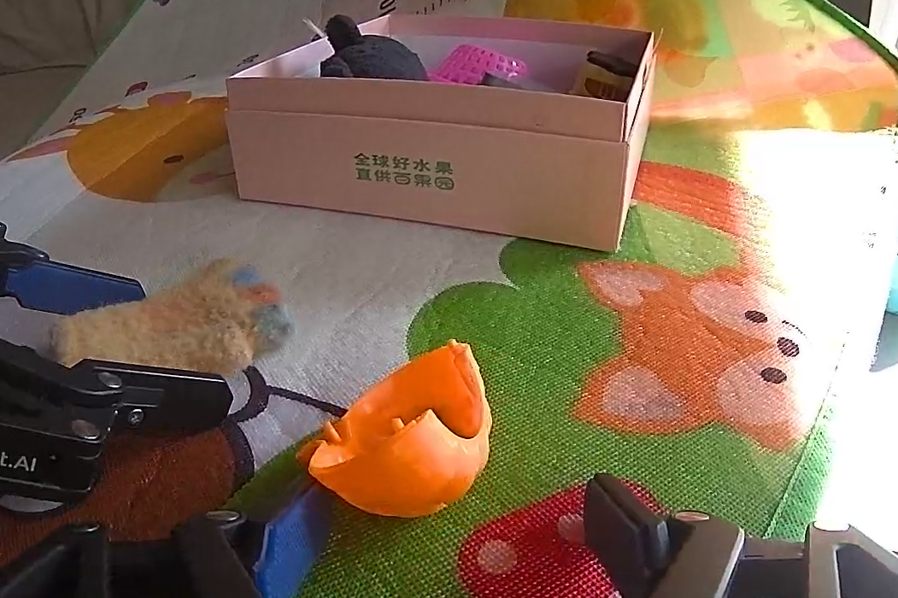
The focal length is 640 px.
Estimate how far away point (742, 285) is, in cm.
25.1
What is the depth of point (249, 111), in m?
0.292
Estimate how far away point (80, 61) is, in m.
1.309
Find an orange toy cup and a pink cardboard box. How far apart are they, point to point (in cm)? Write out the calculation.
Orange toy cup: at (410, 445), depth: about 12.5 cm
Pink cardboard box: at (462, 156), depth: about 26.8 cm
Difference in the image plane: about 9.9 cm
Depth difference = 26.8 - 12.5 = 14.3 cm
Straight-line distance = sqrt(difference in the image plane^2 + depth difference^2) = sqrt(9.9^2 + 14.3^2) = 17.4 cm
